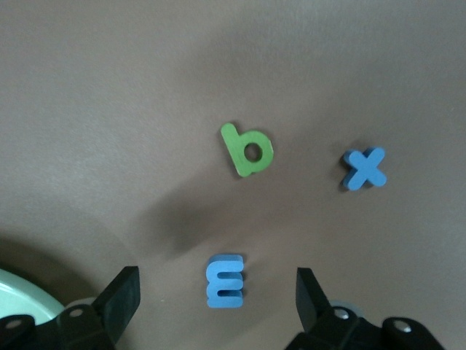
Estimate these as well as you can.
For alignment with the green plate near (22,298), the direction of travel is left.
